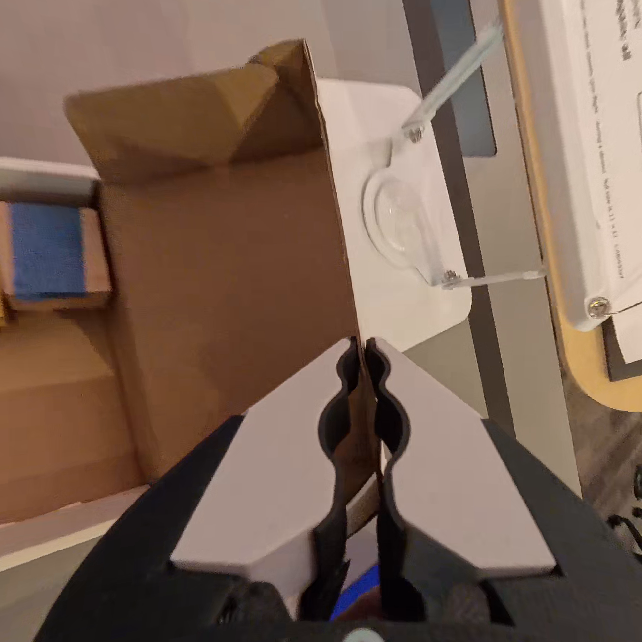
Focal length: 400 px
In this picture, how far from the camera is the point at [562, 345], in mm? Around 232 mm
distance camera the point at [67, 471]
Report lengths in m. Around 0.217 m
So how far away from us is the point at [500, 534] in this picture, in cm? Around 6.1 cm
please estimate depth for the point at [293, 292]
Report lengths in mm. Around 177 mm
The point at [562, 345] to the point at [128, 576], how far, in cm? Around 25.1 cm
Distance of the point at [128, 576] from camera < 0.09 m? Yes
